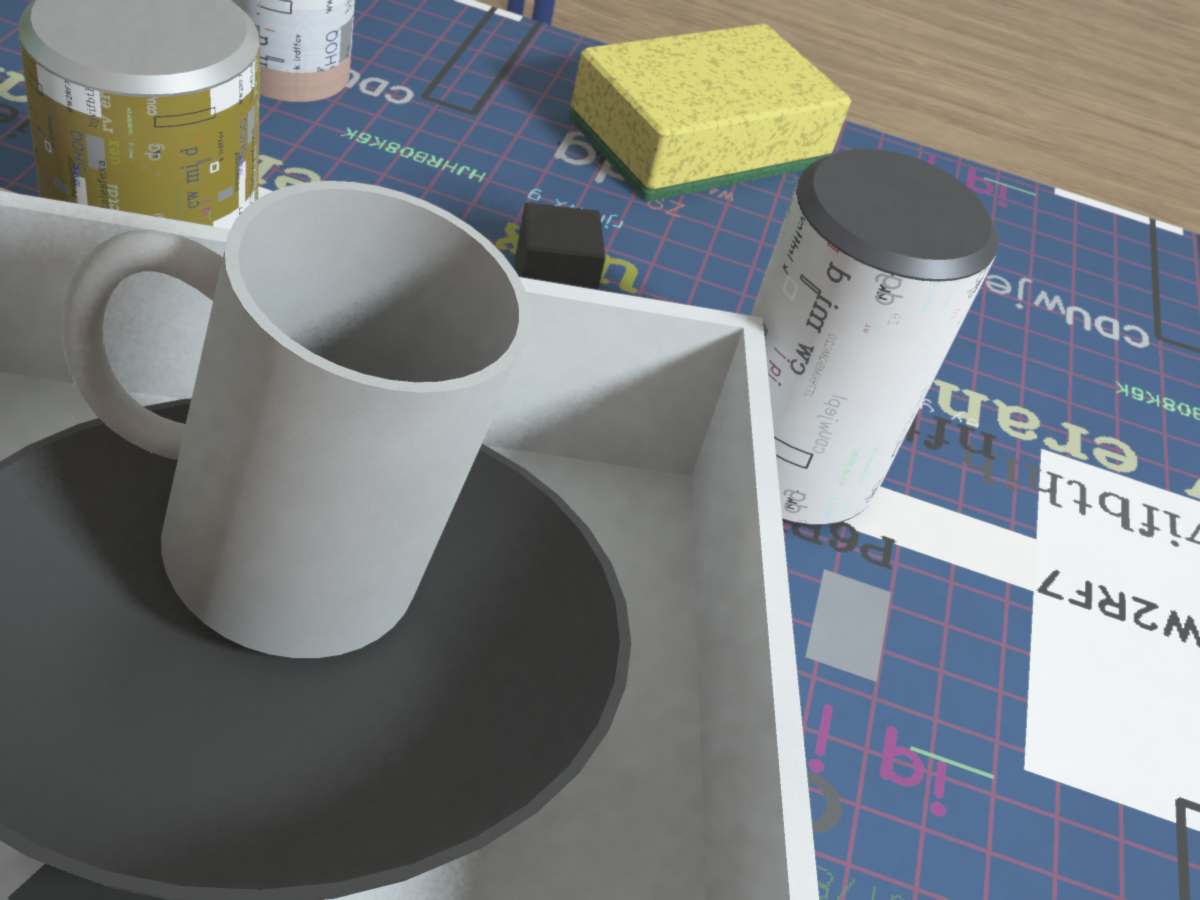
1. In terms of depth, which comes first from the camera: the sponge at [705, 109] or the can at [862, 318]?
Depth-wise, of the sponge at [705, 109] and the can at [862, 318], the nearer is the can.
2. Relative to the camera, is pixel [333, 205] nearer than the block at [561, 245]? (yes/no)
yes
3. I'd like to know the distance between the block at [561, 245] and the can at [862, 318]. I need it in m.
The straight-line distance between the block at [561, 245] and the can at [862, 318] is 0.151 meters.
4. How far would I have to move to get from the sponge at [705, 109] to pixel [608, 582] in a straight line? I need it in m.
Between the sponge at [705, 109] and pixel [608, 582], the distance is 0.308 meters.
